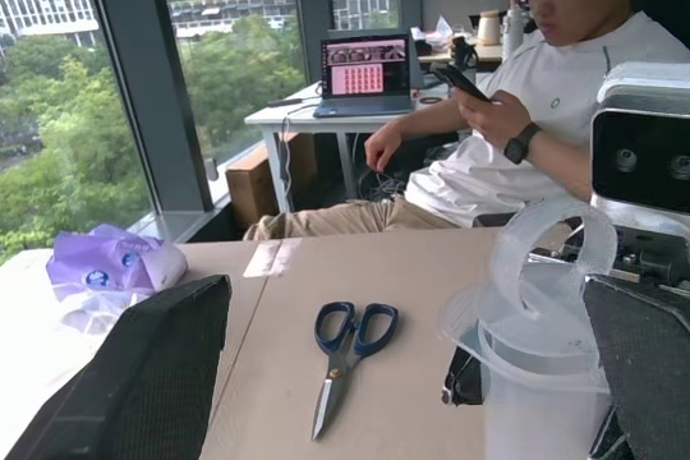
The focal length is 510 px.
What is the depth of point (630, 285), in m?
0.090
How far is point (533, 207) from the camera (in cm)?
14.6
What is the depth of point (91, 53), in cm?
127.0
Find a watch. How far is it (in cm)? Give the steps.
Pixel: (518, 146)
Endpoints: (511, 161), (532, 122)
Apparent size = sqrt((532 - 511)^2 + (161 - 122)^2) = 44 px
True size: about 7.3 cm
Depth = focal length * true size / apparent size = 510 * 7.3 / 44 = 84.6 cm
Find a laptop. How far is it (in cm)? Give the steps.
Pixel: (364, 79)
Endpoints: (322, 78), (408, 74)
Apparent size = sqrt((408 - 322)^2 + (78 - 74)^2) = 86 px
True size: about 25.4 cm
Depth = focal length * true size / apparent size = 510 * 25.4 / 86 = 150.6 cm
